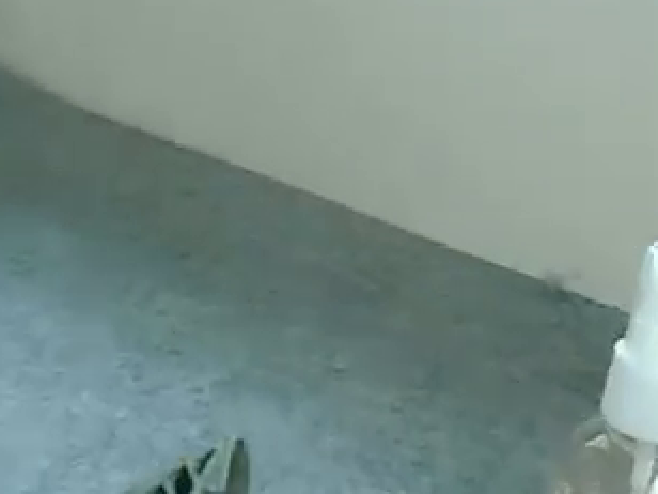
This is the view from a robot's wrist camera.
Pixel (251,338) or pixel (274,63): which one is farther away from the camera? Pixel (274,63).
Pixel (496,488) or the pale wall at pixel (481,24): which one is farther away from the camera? The pale wall at pixel (481,24).
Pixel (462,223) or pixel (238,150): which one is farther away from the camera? Pixel (238,150).
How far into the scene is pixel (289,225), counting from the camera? ~50.5 centimetres.
